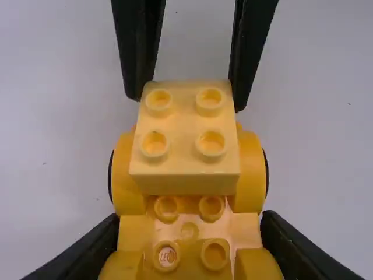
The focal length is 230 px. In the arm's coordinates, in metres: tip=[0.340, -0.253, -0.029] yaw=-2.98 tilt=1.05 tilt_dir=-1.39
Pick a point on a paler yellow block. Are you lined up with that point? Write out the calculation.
Paler yellow block: pixel (184, 126)
Spot straight below the gripper: (192, 224)
Gap right in the image ≈ -0.001 m
Gap up in the image ≈ 0.024 m
Image right, in the arm's axes = (cos(yaw), sin(yaw)) = (cos(-2.98), sin(-2.98)) = (-0.987, -0.161)
Image up, in the arm's axes = (-sin(yaw), cos(yaw)) = (0.161, -0.987)
Move = gap right · image right + gap up · image up = -0.001 · (-0.987, -0.161) + 0.024 · (0.161, -0.987) = (0.005, -0.024) m
New position = tip + move = (0.340, -0.253) + (0.005, -0.024) = (0.345, -0.277) m
Length of the move = √(0.005² + (-0.024)²) = 0.025 m
Lined up (within 0.02 m)? 0.025 ≥ 0.02, so no
